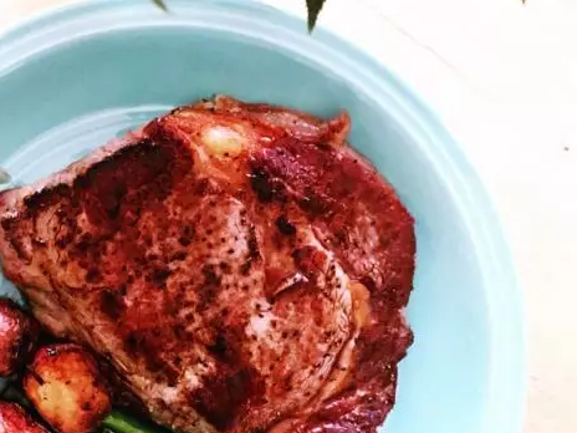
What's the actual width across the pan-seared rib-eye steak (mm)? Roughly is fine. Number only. 130
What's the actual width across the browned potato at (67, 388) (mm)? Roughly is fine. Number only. 28
